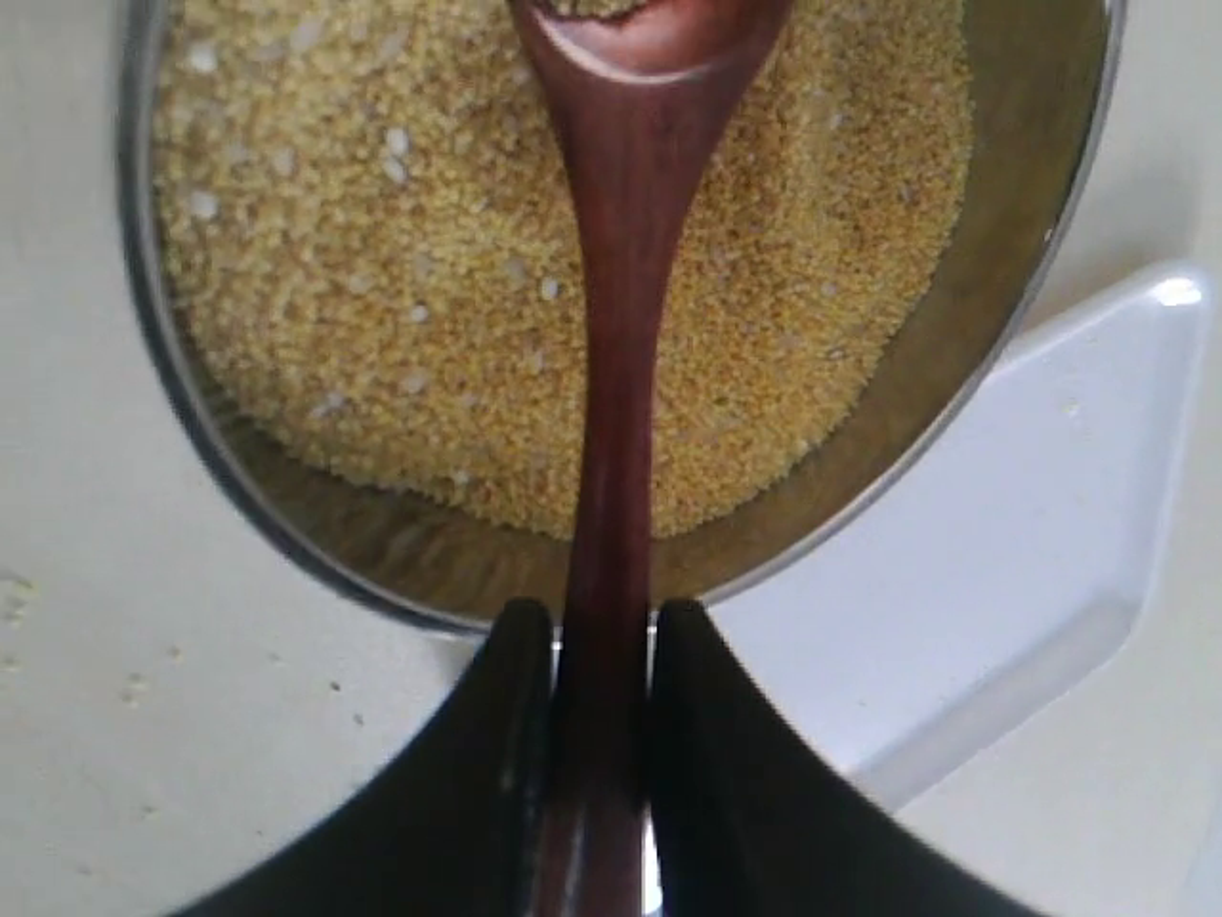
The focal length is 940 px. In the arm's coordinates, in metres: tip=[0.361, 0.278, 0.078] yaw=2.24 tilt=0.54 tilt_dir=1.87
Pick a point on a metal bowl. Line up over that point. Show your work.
Metal bowl: at (422, 562)
Spot straight below the gripper: (498, 528)
Gap right in the image ≈ -0.015 m
Gap up in the image ≈ 0.003 m
Image right, in the arm's axes = (cos(yaw), sin(yaw)) = (cos(2.24), sin(2.24)) = (-0.620, 0.784)
Image up, in the arm's axes = (-sin(yaw), cos(yaw)) = (-0.784, -0.620)
Move = gap right * image right + gap up * image up = -0.015 * (-0.620, 0.784) + 0.003 * (-0.784, -0.620) = (0.007, -0.014) m
New position = tip + move = (0.361, 0.278) + (0.007, -0.014) = (0.368, 0.264) m
Distance to move = sqrt(0.007^2 + (-0.014)^2) = 0.016 m
Already lined up (within 0.02 m)? 0.016 < 0.02, so yes
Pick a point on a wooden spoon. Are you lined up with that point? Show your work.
Wooden spoon: at (646, 85)
Spot straight below the gripper: (498, 528)
Gap right in the image ≈ 0.017 m
Gap up in the image ≈ 0.066 m
Image right, in the arm's axes = (cos(yaw), sin(yaw)) = (cos(2.24), sin(2.24)) = (-0.620, 0.784)
Image up, in the arm's axes = (-sin(yaw), cos(yaw)) = (-0.784, -0.620)
Move = gap right * image right + gap up * image up = 0.017 * (-0.620, 0.784) + 0.066 * (-0.784, -0.620) = (-0.062, -0.028) m
New position = tip + move = (0.361, 0.278) + (-0.062, -0.028) = (0.299, 0.250) m
Distance to move = sqrt((-0.062)^2 + (-0.028)^2) = 0.068 m
Lined up (within 0.02 m)? 0.068 >= 0.02, so no
